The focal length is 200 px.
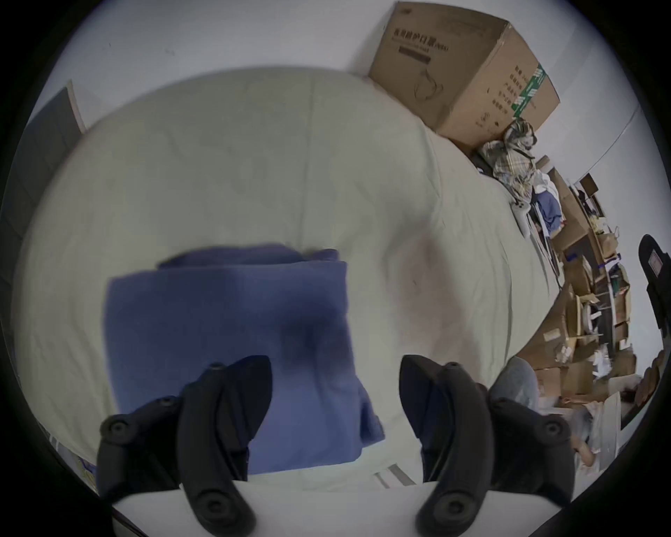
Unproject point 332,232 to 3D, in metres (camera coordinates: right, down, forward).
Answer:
(-0.004, -0.040, 0.216)

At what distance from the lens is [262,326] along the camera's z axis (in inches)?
6.56

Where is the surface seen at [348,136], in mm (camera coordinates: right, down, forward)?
(23, -246, 313)

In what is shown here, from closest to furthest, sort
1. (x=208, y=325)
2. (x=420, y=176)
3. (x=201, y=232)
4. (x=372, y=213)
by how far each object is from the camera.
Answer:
(x=208, y=325) < (x=201, y=232) < (x=372, y=213) < (x=420, y=176)

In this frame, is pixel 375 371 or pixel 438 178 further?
pixel 438 178

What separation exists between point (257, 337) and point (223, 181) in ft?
0.633

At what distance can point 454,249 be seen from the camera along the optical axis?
0.264 meters

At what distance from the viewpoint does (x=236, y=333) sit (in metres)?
0.160

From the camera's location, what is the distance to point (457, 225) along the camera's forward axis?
28.8cm

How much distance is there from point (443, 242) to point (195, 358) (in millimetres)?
332

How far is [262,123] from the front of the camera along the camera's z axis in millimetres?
280

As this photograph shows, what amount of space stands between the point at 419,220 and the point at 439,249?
0.163 ft

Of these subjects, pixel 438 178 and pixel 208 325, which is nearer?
pixel 208 325

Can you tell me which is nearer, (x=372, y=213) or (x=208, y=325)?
(x=208, y=325)

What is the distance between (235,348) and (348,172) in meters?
0.263

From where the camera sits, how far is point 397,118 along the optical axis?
42.7 centimetres

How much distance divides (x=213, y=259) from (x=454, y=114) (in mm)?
689

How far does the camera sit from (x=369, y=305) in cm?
19.6

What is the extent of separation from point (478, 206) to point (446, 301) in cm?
27.1

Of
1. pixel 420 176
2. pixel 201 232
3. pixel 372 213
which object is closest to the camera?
pixel 201 232

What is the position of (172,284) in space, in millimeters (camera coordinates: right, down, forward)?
(-160, 15, 152)

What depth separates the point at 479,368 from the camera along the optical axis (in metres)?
0.201

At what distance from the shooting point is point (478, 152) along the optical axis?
0.523 m
